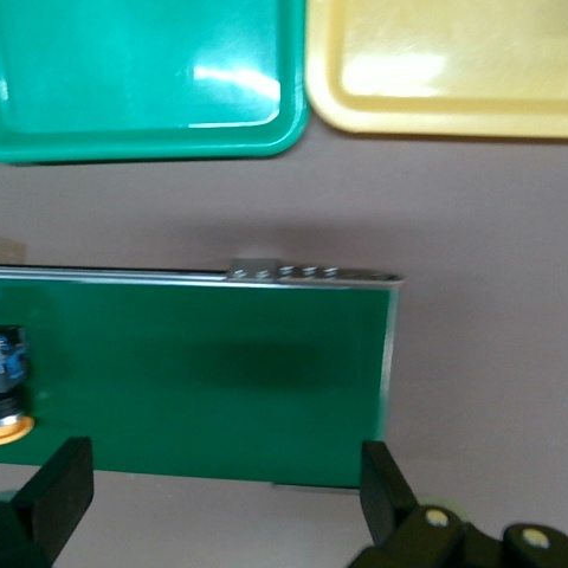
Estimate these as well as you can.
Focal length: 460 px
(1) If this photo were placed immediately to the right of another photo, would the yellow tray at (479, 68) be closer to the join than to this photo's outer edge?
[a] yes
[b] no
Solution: [b] no
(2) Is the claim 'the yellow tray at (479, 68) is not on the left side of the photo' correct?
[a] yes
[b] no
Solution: [a] yes
